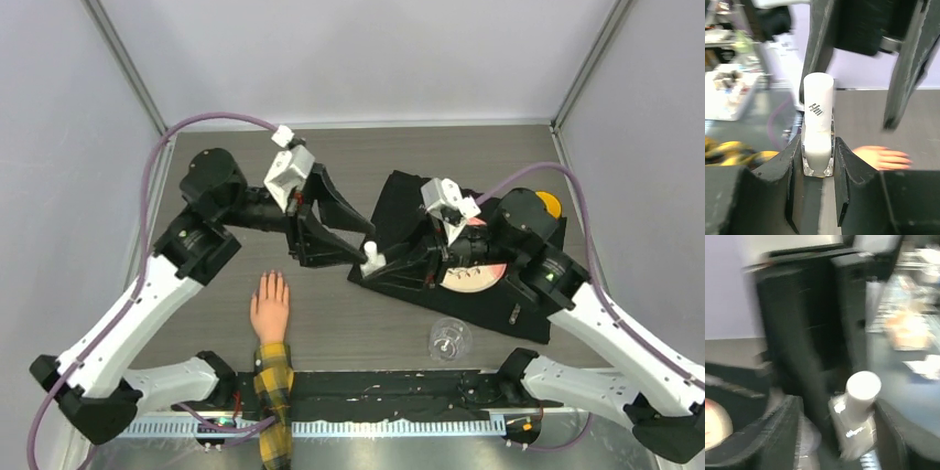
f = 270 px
### How far off is the white cap located at 863,389 from the hand's fingertips? Report lengths in cm. Format: JSON
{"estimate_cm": 2.2}

